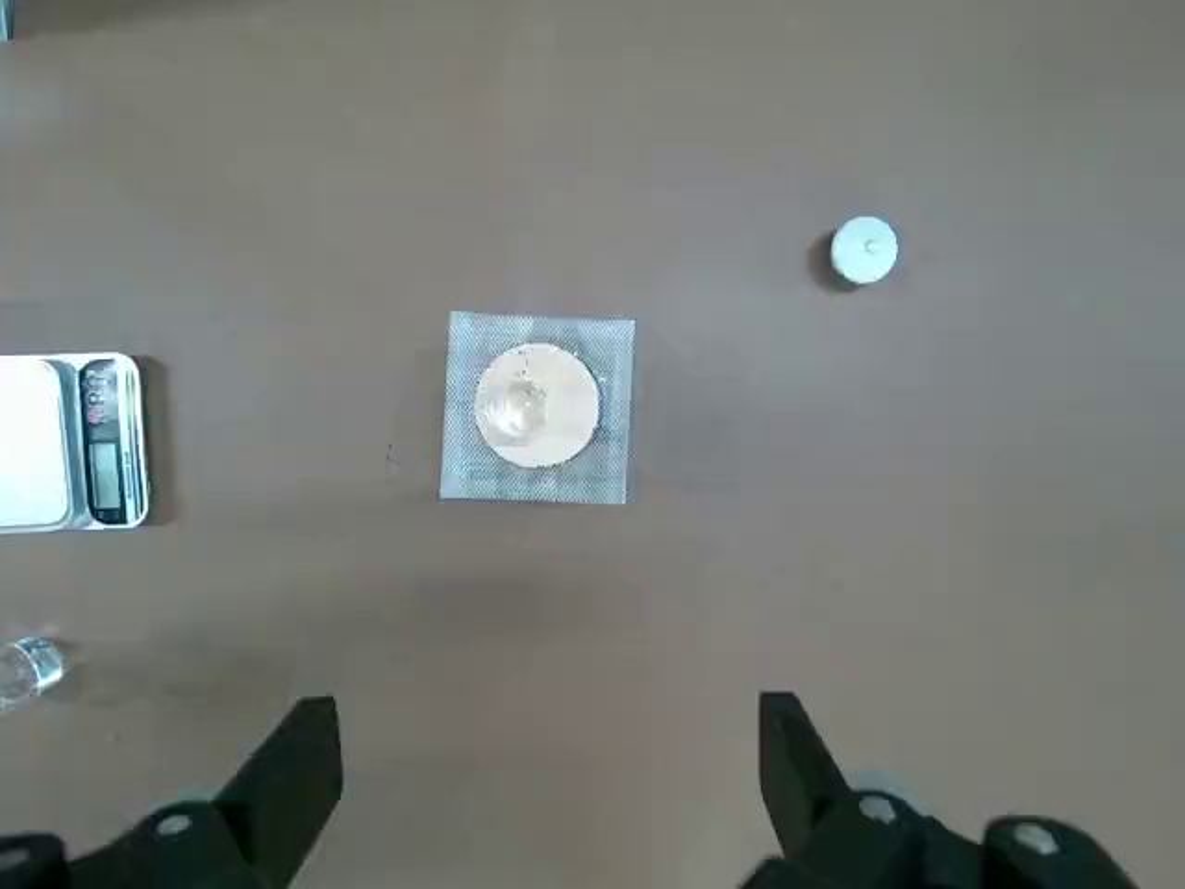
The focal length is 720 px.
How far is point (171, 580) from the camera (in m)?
0.625
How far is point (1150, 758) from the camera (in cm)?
60.6
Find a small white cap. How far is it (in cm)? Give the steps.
Pixel: (861, 245)
Opposite edges: (864, 217), (864, 284)
Apparent size = 284 - 217 = 67 px
True size ~ 5.2 cm
Distance = focal length * true size / apparent size = 720 * 5.2 / 67 = 55.9 cm
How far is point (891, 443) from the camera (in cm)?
59.7
